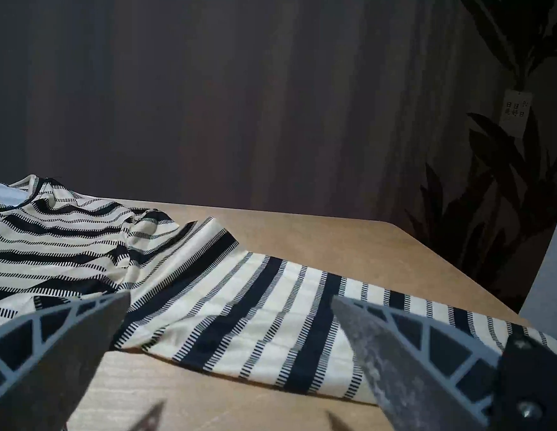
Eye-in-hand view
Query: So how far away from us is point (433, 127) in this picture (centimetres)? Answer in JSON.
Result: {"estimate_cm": 109.7}
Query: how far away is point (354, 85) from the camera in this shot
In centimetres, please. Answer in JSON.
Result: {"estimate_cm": 98.9}
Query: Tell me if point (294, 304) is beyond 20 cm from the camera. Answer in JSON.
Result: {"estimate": true}
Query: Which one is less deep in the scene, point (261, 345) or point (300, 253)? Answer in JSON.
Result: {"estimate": "point (261, 345)"}
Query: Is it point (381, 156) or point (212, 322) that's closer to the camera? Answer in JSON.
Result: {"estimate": "point (212, 322)"}
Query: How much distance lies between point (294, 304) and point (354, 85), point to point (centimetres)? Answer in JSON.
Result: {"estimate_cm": 91.8}
